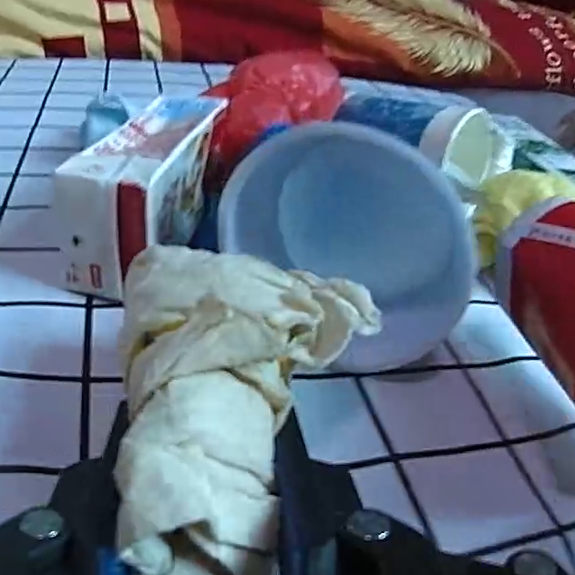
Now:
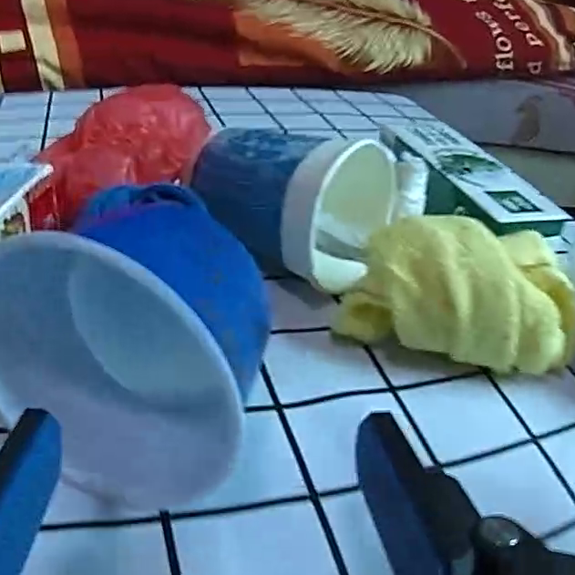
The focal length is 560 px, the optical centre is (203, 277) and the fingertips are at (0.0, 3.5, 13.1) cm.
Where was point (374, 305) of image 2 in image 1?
[491, 233]
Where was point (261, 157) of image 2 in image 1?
[395, 115]
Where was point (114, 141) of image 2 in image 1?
[271, 92]
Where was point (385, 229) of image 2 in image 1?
[492, 179]
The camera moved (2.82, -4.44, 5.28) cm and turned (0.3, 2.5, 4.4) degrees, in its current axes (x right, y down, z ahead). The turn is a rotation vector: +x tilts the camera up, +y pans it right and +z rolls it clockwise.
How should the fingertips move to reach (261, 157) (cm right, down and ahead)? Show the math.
In image 1: (395, 115)
Lens distortion: too large to triangulate
Depth: about 23.6 cm
Right of the camera = (x - centre x) * depth / focal length = (261 - 203) * 23.6 / 560 = 2.4 cm
Down from the camera = (y - centre y) * depth / focal length = (157 - 277) * 23.6 / 560 = -5.1 cm
From the fingertips = (right, down, depth) - fingertips = (2.4, -5.1, 23.6) - (0.0, 3.5, 13.1) = (2.4, -8.6, 10.5) cm
Between the fingers? no
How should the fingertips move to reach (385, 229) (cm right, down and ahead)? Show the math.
In image 1: (492, 179)
Lens distortion: too large to triangulate
Depth: about 20.7 cm
Right of the camera: about 7.0 cm
Down from the camera: about -1.8 cm
From the fingertips = (right, down, depth) - fingertips = (7.0, -1.8, 20.7) - (0.0, 3.5, 13.1) = (7.0, -5.3, 7.6) cm
Between the fingers? no
